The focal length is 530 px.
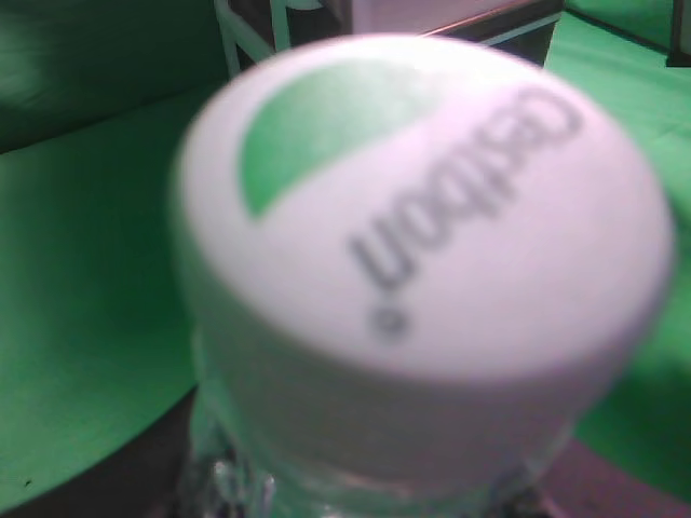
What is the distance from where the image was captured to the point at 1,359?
0.443 m

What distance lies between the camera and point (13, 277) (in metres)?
0.502

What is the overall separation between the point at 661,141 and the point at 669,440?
358 millimetres

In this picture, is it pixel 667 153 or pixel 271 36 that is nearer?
pixel 271 36

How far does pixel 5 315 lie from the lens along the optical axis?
0.473 meters

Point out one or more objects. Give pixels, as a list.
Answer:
- water bottle (421,216)

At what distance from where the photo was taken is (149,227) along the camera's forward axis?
54.2 centimetres

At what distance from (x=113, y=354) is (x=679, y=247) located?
50.9 cm

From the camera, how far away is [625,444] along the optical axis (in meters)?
0.374

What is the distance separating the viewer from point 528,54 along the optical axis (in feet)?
2.029

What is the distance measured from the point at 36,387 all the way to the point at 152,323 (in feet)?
0.321

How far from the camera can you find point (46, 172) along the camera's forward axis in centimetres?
60.3

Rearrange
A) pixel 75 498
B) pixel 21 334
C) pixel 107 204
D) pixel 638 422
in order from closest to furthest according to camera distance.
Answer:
pixel 75 498
pixel 638 422
pixel 21 334
pixel 107 204

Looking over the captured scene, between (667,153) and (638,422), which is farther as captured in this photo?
(667,153)

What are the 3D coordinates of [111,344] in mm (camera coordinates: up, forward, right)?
(-87, 449, -196)

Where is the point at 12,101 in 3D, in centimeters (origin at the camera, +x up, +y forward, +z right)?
(15.3, 58.7, -36.5)

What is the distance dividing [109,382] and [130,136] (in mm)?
332

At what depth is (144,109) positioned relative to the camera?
68.2 centimetres
